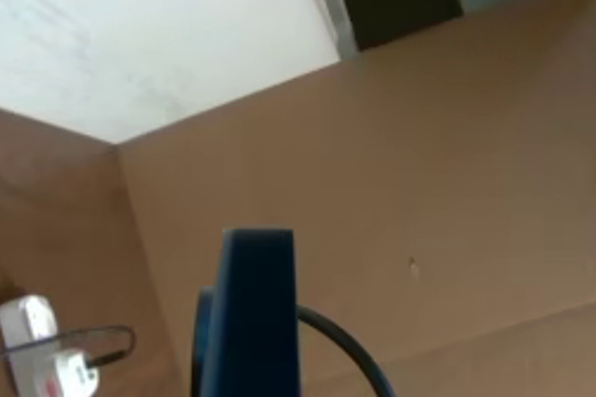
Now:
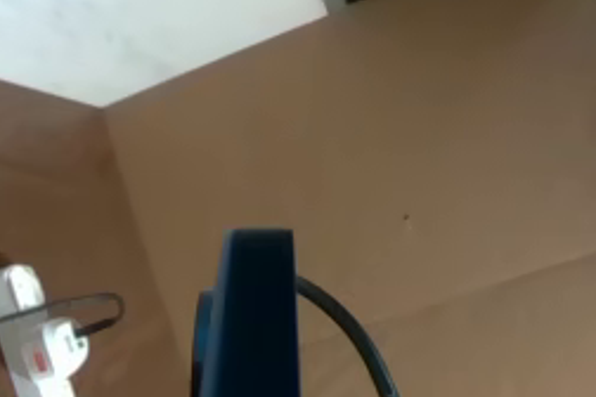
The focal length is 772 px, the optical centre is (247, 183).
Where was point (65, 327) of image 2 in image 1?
[76, 358]
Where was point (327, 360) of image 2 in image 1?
[339, 396]
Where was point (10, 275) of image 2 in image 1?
[25, 305]
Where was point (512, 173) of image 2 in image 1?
[517, 221]
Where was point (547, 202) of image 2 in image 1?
[551, 250]
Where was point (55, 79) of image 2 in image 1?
[74, 116]
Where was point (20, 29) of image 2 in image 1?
[44, 68]
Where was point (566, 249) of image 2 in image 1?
[569, 297]
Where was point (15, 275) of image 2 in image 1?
[30, 305]
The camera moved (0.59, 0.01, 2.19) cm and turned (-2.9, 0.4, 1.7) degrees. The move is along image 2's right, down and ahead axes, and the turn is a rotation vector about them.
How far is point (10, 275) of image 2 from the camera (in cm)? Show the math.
Match in image 1: (25, 305)
Lens distortion: small
With the camera's turn undone = (25, 305) rotated by (2.9, -0.4, -1.7) degrees = (24, 272)
Shift in x = 24 - 10 = 14 px
Pixels from centre = 24 - 247 = -223 px
Depth = (focal length * move right - pixels from centre * move ahead) / shift = (772 * 0.59 - (-223) * 2.19) / 14 = (455.48 - (-488.37)) / 14 = 943.85 / 14 = 67.4 cm
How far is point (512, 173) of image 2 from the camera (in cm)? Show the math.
Match in image 1: (517, 221)
Lens distortion: small
With the camera's turn undone = (517, 221) rotated by (2.9, -0.4, -1.7) degrees = (511, 174)
Shift in x = 511 - 512 = -1 px, too small to triangulate
Depth by eye ~ 96.4 cm
